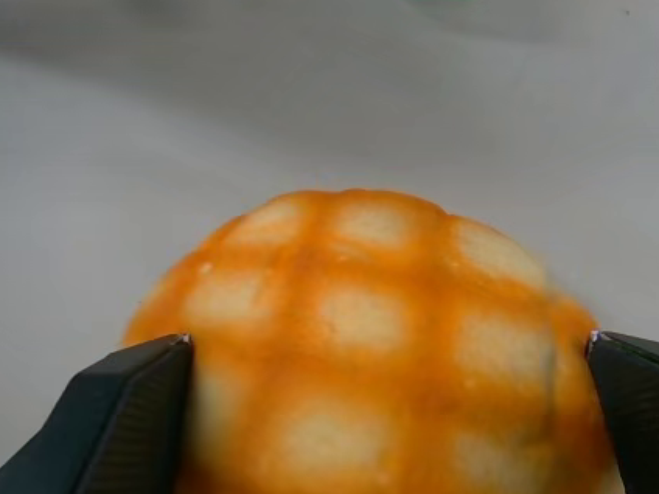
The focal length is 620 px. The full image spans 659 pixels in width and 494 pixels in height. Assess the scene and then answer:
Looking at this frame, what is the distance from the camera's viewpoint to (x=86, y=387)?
70 mm

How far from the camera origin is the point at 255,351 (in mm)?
84

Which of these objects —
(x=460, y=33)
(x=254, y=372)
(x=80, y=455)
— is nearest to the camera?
(x=80, y=455)

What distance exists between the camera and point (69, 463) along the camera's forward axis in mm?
61

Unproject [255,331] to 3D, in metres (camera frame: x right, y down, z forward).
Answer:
(-0.010, 0.012, 0.086)

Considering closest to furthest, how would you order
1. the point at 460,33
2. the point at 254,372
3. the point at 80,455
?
1. the point at 80,455
2. the point at 254,372
3. the point at 460,33

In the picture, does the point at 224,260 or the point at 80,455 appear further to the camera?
the point at 224,260

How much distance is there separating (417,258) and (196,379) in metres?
0.04

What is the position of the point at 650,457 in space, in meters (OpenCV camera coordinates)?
(0.042, 0.027, 0.077)

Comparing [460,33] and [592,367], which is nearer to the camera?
[592,367]

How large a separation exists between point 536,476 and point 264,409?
0.04 metres

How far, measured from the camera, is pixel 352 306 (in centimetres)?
8.5

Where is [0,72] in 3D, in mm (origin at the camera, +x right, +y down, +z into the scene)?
(-114, -61, 216)

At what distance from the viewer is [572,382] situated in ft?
0.29

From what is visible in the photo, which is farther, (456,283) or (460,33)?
(460,33)

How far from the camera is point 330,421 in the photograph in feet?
0.25

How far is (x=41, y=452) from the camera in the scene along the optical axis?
62 millimetres

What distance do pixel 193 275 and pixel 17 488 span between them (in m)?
0.05

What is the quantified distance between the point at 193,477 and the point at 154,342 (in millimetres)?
20

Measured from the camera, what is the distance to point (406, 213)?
0.10 m

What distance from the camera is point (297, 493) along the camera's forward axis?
0.07m

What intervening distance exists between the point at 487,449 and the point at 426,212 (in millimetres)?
42
